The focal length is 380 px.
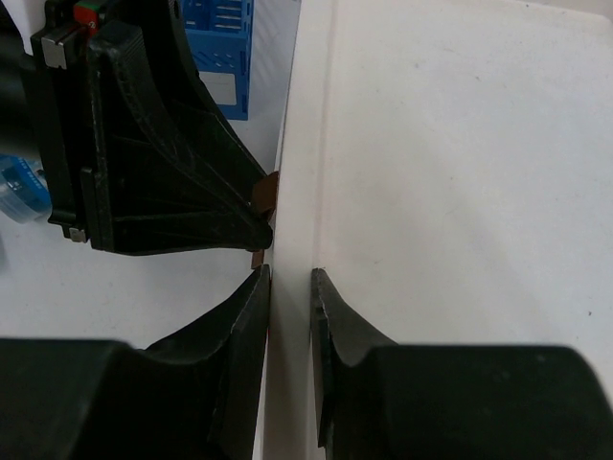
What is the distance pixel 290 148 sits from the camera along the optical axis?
16.1 centimetres

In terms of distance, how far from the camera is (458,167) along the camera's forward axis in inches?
7.66

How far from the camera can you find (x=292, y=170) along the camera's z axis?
0.520 feet

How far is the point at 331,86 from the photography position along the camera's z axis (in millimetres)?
195

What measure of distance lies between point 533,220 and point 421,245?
6.4 centimetres

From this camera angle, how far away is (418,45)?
21.6cm

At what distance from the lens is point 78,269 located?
1.193ft

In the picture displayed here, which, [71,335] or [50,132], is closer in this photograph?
[50,132]

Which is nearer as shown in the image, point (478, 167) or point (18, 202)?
point (478, 167)

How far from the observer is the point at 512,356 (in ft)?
0.11

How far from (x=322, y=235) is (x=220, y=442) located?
109 millimetres

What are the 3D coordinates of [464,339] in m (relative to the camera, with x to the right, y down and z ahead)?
(0.071, 0.047, 0.167)

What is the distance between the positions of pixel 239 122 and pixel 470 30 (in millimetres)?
266

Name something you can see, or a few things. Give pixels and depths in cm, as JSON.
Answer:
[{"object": "thin white wall", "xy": [292, 192], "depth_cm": 15.6}]

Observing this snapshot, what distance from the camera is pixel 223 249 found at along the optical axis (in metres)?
0.39

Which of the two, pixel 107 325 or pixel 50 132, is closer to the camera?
pixel 50 132

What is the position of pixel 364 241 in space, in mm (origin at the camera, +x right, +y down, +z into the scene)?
(27, 2, 174)

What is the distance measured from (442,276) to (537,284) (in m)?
0.05
